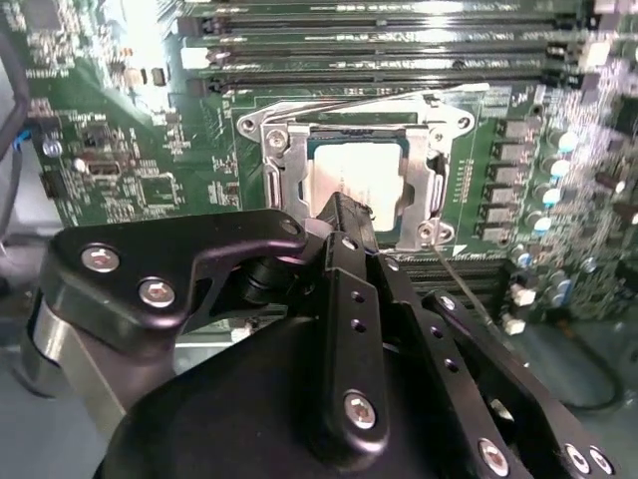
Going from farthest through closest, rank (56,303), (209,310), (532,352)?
(532,352) → (209,310) → (56,303)

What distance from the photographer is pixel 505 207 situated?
0.622 ft

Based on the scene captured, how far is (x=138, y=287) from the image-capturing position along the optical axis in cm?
6.8

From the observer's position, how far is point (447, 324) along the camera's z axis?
112 mm

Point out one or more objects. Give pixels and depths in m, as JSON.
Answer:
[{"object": "metal-framed socket", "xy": [267, 150], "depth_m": 0.174}, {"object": "cpu", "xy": [344, 170], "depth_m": 0.175}]

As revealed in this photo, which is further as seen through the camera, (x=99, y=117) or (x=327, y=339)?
(x=99, y=117)

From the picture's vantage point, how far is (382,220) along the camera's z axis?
0.620 feet

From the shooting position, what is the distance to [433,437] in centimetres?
7.3

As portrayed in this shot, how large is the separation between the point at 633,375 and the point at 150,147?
0.256m

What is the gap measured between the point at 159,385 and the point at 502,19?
17.2 centimetres

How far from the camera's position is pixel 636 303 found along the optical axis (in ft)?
0.727

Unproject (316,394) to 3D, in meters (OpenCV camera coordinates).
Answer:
(0.000, 0.026, 0.065)

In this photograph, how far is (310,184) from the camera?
18.0 centimetres

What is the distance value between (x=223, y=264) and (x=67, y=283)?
0.115 ft

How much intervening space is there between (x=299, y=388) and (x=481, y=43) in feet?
0.500

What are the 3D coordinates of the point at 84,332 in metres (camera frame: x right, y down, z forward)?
(-0.040, 0.016, 0.066)

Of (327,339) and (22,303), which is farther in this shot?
(22,303)

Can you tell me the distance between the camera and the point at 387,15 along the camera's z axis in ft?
0.495
